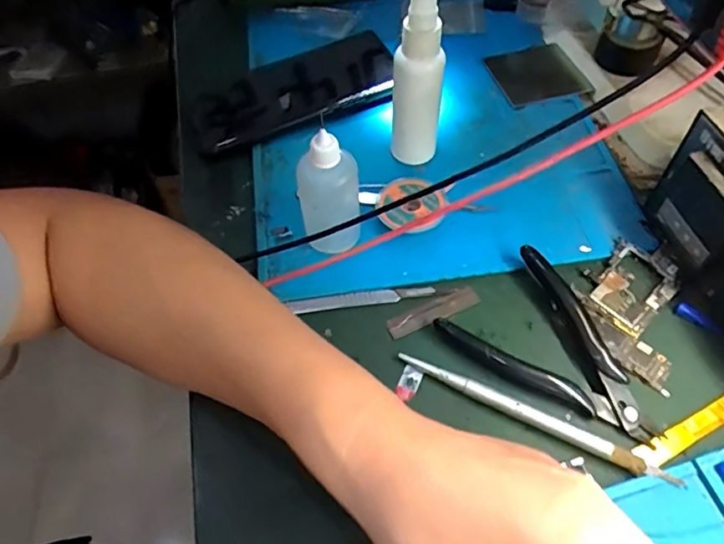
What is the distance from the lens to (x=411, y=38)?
0.30 m

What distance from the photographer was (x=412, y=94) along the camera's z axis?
1.081ft

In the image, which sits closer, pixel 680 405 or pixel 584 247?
pixel 680 405

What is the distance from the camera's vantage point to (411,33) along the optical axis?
11.87 inches

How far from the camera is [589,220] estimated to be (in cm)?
34.3

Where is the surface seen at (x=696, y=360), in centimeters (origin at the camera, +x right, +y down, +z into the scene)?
(18.0, 4.7, 29.2)

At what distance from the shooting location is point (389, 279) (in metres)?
0.33

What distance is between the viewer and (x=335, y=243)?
31.8 cm

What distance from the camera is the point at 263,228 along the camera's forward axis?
13.85 inches

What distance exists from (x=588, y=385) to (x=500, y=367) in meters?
0.05

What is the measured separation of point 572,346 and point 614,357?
0.02 meters

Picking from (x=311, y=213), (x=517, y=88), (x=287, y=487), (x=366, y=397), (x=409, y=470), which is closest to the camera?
(x=409, y=470)

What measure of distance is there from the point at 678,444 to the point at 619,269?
0.10 metres

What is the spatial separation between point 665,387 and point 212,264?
24.2cm

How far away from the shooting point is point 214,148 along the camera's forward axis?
1.236 feet

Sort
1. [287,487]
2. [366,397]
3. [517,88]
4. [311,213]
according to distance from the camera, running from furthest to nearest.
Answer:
1. [517,88]
2. [311,213]
3. [287,487]
4. [366,397]

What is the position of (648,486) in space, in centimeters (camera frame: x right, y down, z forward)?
(13.4, 10.0, 25.5)

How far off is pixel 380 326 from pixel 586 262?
13.2cm

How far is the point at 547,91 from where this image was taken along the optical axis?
421 mm

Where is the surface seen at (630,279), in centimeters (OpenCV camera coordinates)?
(15.7, 0.5, 31.8)

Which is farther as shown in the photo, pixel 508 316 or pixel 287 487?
pixel 508 316

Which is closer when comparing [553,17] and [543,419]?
[543,419]

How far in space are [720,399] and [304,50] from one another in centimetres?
36.5
